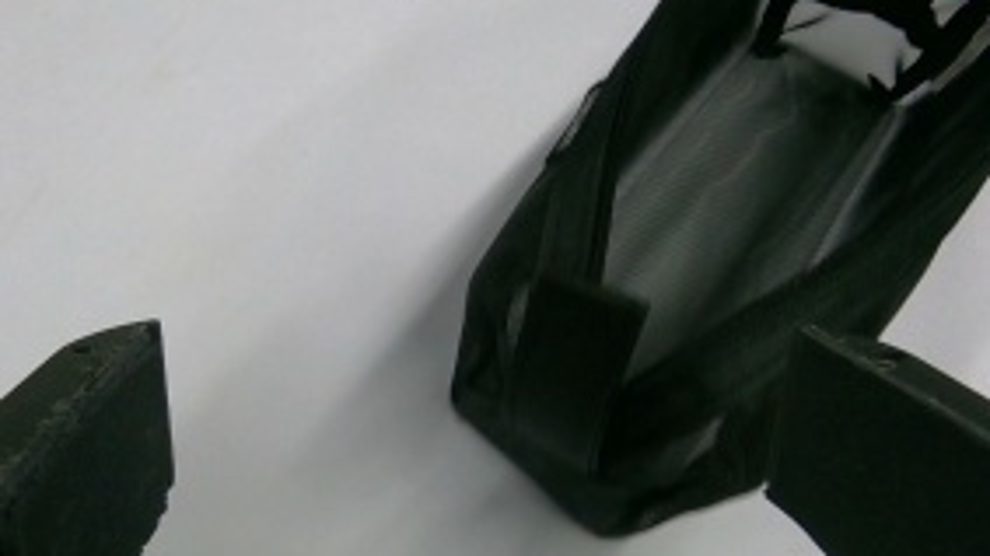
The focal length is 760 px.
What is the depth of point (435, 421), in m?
0.20
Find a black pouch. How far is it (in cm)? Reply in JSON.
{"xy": [774, 159], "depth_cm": 24.7}
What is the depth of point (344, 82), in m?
0.26
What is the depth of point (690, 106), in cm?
25.6
